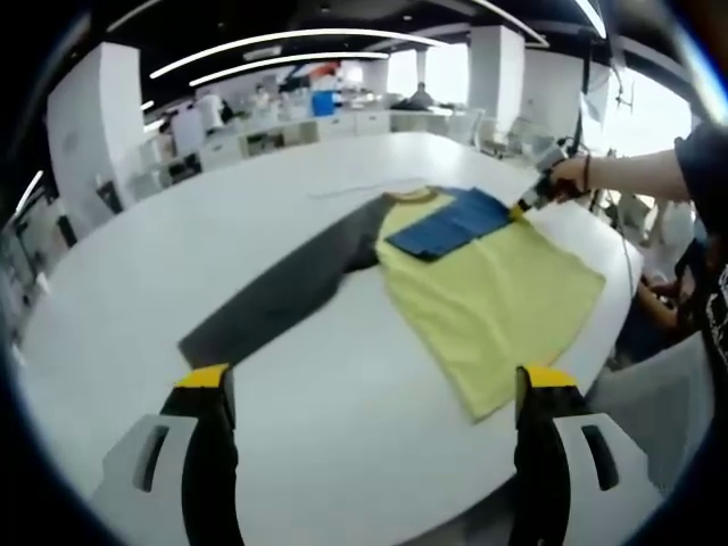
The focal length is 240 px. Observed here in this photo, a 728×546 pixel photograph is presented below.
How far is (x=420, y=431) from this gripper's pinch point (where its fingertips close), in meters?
0.12

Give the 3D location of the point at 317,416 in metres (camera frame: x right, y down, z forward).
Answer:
(-0.050, 0.136, 0.185)

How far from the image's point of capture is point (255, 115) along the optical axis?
1725mm

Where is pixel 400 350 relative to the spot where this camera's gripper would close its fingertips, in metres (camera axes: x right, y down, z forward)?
(0.031, 0.036, 0.115)

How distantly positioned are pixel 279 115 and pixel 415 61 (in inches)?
179.57

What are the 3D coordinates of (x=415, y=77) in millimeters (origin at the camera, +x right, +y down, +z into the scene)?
(1043, -4624, 4515)

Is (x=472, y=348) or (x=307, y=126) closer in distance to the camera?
(x=472, y=348)

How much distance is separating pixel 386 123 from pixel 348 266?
2514 mm

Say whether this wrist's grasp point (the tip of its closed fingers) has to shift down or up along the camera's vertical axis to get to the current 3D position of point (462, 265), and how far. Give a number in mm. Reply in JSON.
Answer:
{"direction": "up", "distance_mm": 53}

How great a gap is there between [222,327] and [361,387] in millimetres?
186

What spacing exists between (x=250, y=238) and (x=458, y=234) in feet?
1.21

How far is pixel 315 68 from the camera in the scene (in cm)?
438.8

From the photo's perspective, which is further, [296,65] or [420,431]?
[296,65]

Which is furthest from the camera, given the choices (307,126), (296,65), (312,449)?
(296,65)

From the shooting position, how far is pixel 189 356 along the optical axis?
0.22 metres

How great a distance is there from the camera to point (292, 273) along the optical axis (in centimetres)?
32.2

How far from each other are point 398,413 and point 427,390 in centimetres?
3.5

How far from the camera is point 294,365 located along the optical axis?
0.23m

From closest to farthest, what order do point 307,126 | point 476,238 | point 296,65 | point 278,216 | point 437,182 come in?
point 476,238 < point 278,216 < point 437,182 < point 307,126 < point 296,65

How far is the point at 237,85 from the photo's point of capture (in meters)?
3.99

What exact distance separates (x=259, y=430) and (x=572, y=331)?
385 millimetres

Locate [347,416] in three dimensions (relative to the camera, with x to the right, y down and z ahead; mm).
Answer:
(-23, 134, 187)

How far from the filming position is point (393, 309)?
0.28 meters

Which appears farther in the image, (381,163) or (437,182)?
(381,163)

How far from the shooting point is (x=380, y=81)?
190.82 inches

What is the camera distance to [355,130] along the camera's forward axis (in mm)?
2189

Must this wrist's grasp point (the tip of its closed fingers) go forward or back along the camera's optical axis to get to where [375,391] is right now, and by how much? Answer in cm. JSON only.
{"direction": "forward", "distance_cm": 8.1}
